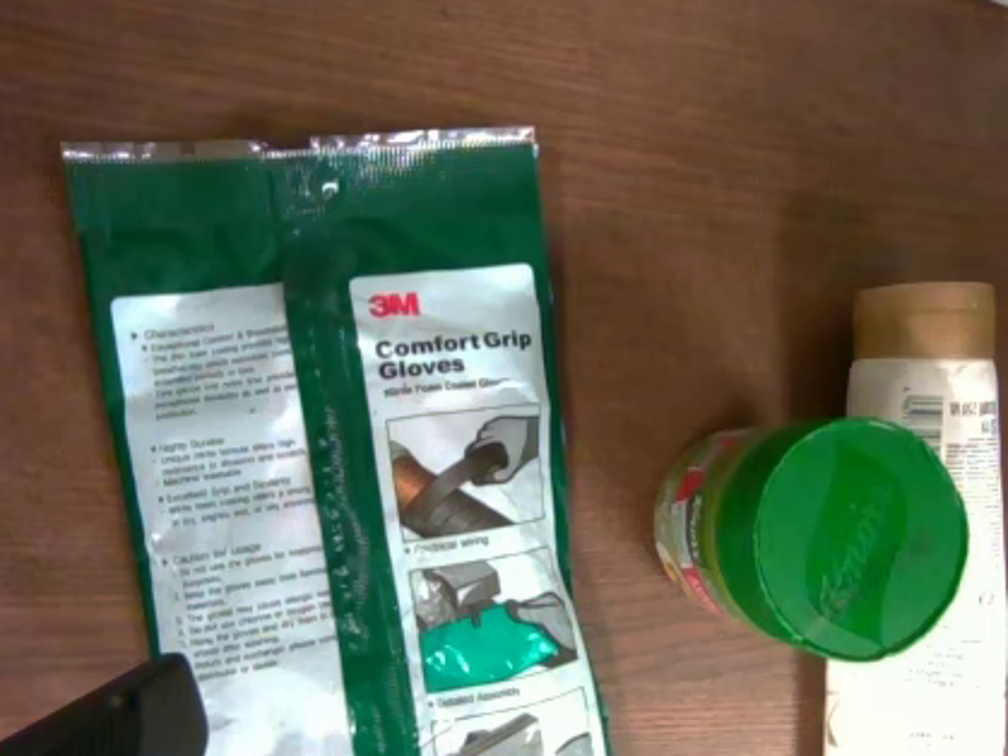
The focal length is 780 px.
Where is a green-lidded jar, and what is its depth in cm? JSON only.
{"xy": [809, 523], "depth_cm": 20.5}
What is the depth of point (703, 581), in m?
0.235
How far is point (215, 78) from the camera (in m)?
0.256
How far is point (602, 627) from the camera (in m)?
0.274
